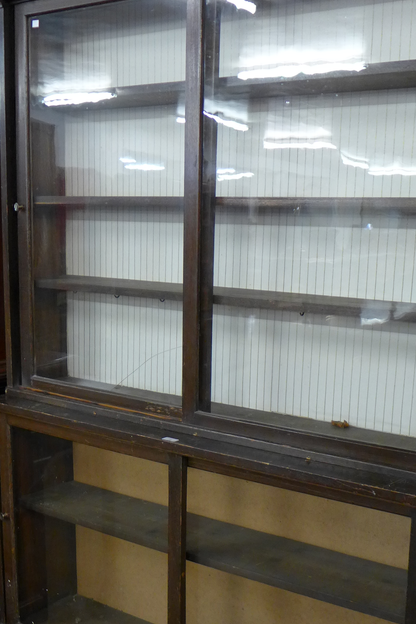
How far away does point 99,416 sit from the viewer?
196cm

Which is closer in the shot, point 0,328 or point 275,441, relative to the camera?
point 275,441

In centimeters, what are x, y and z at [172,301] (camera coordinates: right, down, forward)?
(-9, -2, 200)

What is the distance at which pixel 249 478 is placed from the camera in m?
1.66

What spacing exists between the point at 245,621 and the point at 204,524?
0.33 metres

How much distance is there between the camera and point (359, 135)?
66.7 inches

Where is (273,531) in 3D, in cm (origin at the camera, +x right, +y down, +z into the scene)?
(16, 54, 179)

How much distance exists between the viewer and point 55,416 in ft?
6.57

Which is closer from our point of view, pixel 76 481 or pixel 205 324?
pixel 205 324

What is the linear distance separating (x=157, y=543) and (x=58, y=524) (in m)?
0.40

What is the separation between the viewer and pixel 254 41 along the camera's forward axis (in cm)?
179

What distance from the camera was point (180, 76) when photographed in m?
1.98

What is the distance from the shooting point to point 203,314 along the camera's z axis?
178 cm

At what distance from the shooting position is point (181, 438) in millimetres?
1783

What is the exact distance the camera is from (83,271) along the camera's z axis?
2196mm

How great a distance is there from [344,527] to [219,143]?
93 centimetres

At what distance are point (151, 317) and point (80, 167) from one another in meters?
0.48

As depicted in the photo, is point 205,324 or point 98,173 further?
point 98,173

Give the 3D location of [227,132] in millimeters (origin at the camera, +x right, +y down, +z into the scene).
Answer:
(46, -418, 1804)

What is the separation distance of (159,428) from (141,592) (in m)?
0.62

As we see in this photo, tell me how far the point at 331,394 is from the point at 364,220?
0.40 metres
